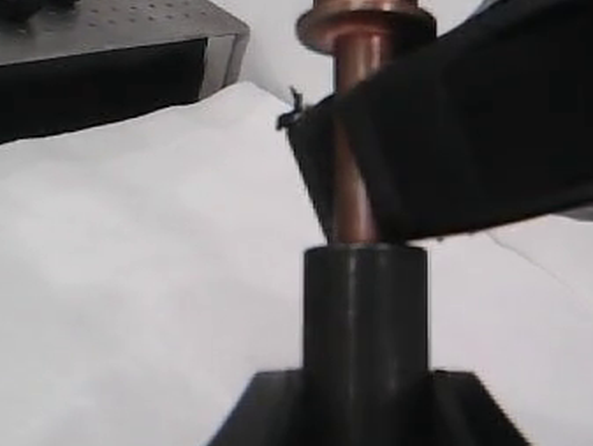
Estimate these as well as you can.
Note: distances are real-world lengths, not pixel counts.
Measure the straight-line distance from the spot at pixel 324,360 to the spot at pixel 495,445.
0.029 m

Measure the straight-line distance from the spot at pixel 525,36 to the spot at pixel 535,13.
0.004 m

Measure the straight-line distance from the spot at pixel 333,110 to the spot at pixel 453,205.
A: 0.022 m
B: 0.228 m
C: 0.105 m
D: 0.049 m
A

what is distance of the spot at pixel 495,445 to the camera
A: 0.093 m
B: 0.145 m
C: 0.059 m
A

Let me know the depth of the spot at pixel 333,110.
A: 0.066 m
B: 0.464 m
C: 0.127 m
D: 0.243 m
C

